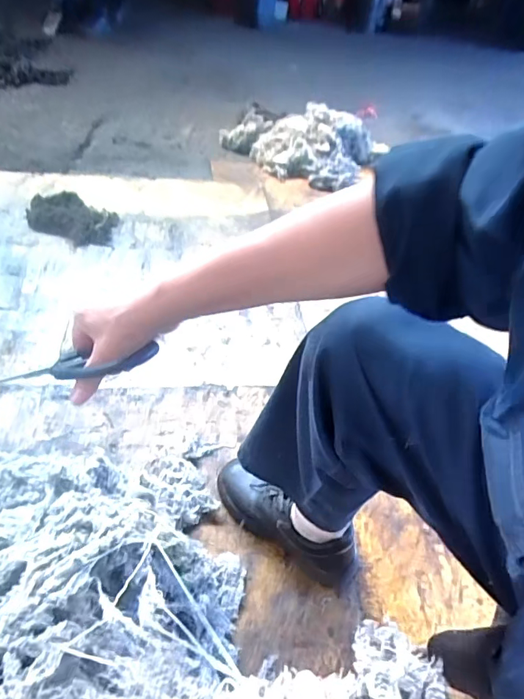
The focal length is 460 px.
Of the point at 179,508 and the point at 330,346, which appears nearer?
the point at 330,346

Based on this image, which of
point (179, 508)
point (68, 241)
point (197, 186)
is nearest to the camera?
point (179, 508)

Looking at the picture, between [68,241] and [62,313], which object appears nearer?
[62,313]

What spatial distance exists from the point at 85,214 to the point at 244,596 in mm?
1131

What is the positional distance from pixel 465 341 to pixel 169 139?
1964mm

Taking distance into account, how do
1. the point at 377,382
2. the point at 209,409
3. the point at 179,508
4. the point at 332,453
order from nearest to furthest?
the point at 377,382, the point at 332,453, the point at 179,508, the point at 209,409

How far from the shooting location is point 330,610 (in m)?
0.70

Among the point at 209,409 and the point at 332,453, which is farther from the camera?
the point at 209,409

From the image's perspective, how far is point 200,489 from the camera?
800mm

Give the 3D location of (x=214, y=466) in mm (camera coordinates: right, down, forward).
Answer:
(-87, 215, 846)

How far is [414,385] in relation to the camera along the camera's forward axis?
0.40 metres

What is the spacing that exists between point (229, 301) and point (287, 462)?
1.004 feet

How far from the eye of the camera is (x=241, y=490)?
0.77 metres

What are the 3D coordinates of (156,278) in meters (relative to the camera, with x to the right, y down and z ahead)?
(-0.293, -0.196, 1.284)

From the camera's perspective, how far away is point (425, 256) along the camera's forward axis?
0.30 m

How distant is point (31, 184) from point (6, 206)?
5.77 inches

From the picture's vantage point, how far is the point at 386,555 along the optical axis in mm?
761

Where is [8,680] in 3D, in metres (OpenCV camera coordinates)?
(-0.222, 0.290, 0.404)

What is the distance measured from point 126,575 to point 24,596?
11.4 cm

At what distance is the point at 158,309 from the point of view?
0.39 m

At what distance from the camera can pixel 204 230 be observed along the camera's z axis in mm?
1432

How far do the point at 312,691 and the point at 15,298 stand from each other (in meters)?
1.10

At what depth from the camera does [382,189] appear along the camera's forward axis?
11.96 inches
